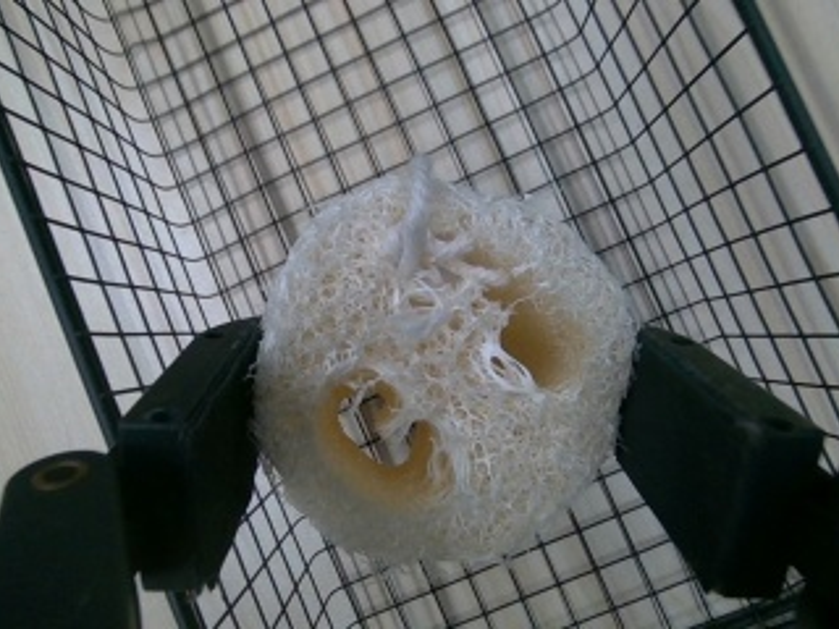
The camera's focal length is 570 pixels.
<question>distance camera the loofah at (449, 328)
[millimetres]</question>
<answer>Roughly 73 mm</answer>
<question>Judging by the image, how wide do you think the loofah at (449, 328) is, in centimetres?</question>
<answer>Roughly 5.2 cm</answer>
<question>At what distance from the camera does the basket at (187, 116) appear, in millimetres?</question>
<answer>Roughly 197 mm</answer>
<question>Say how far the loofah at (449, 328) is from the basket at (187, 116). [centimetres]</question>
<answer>Roughly 16.2 cm</answer>
